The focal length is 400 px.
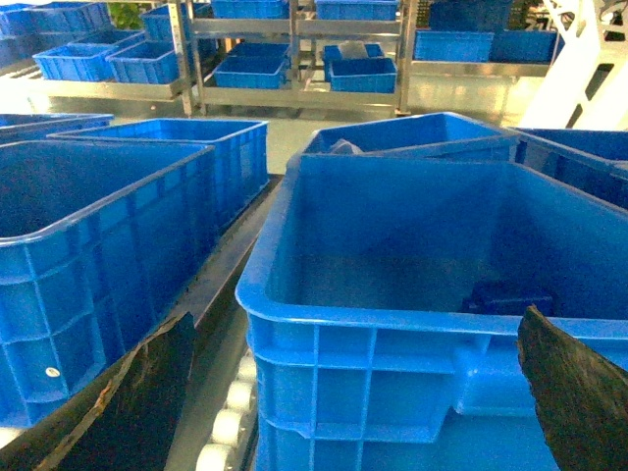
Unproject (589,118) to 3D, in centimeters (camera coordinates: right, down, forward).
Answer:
(99.5, -47.3, 145.7)

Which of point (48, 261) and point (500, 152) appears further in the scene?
point (500, 152)

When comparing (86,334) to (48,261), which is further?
(86,334)

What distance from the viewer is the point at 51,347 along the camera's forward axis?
0.985ft

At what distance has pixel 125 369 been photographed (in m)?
0.08

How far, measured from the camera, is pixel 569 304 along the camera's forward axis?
0.43 meters

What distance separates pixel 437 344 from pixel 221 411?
236 millimetres

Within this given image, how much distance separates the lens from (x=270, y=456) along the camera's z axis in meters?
0.24

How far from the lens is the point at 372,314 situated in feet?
0.62

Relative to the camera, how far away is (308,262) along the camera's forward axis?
2.024 feet

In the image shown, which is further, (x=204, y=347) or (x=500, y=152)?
(x=500, y=152)

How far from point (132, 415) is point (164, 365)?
1.2 cm

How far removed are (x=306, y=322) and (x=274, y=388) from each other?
5.8 centimetres

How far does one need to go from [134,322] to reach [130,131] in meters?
0.73

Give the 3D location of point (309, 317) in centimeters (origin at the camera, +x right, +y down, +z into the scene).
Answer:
(-0.6, 3.4, 18.2)

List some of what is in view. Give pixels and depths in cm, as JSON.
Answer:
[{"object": "dark block", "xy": [510, 296], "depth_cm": 44.6}]

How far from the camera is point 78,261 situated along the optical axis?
12.36 inches

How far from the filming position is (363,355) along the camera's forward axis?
195 millimetres
